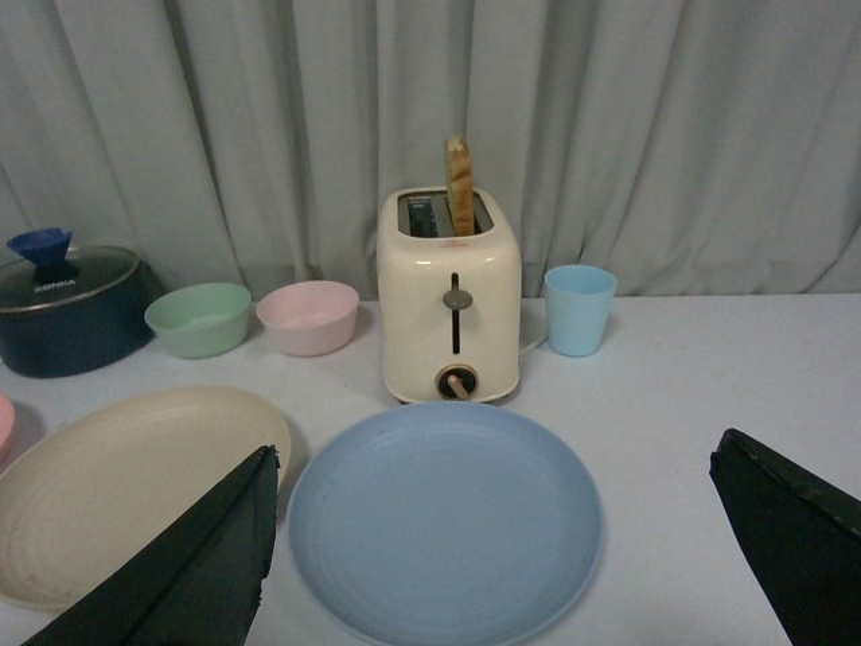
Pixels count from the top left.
In the image seen by the wrist camera, must the arm shift upward or downward to aim at the blue plate near [444, 524]? -> Down
What is the depth gap between the gripper fingertips and the blue plate near [444, 524], along the approach direction only, in meters? -> 0.200 m
